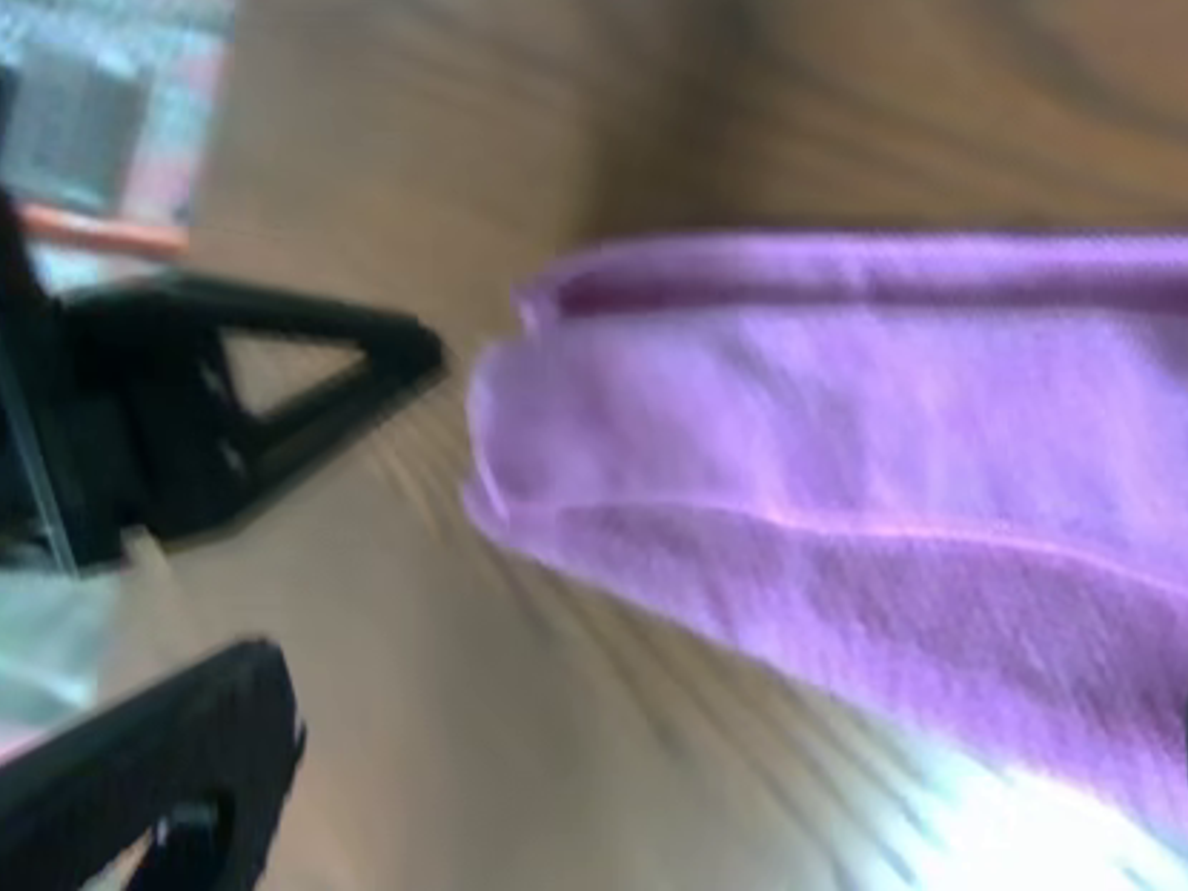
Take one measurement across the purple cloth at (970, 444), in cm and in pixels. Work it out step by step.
Physical span: about 12.4 cm
Edges: (970, 236), (970, 743)
Apparent span = 743 - 236 = 507 px
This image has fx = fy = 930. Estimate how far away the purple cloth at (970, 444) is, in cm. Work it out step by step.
Distance = focal length * physical span / apparent span = 930 * 12.4 / 507 = 22.7 cm
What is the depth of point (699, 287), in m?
0.31
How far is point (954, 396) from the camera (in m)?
0.23
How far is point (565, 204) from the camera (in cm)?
37.9
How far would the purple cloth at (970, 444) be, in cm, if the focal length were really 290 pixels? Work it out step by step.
Distance = focal length * physical span / apparent span = 290 * 12.4 / 507 = 7.1 cm
